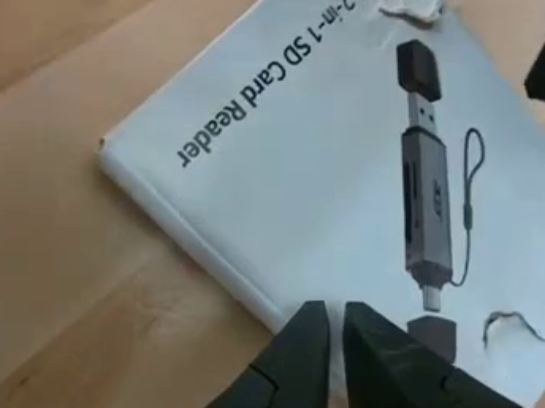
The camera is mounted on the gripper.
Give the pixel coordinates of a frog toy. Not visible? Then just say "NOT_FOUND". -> NOT_FOUND
